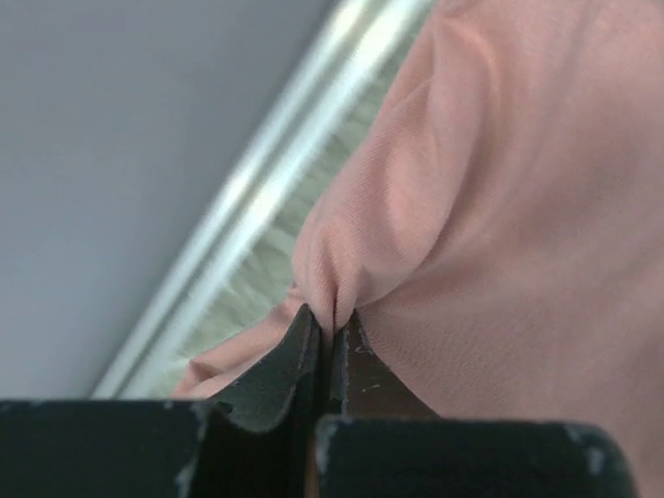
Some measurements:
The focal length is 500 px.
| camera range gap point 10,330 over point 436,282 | 85 millimetres. |
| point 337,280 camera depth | 130 millimetres. |
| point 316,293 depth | 128 millimetres. |
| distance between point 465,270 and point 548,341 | 37 millimetres. |
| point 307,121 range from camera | 221 millimetres. |
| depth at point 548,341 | 160 millimetres. |
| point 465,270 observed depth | 158 millimetres. |
